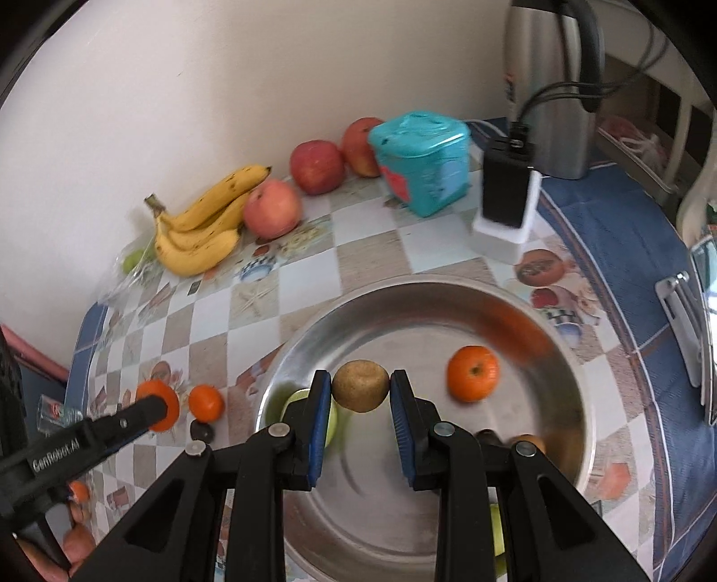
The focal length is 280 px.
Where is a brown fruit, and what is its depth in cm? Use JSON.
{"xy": [359, 384], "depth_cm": 12.2}
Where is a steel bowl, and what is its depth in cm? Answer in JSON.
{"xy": [362, 526], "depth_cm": 14.9}
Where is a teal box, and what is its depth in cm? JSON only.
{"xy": [421, 148], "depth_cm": 19.6}
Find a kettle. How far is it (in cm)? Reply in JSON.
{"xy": [561, 126], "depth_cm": 19.4}
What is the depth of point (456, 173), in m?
0.230
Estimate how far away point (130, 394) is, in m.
0.289
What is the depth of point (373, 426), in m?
0.186
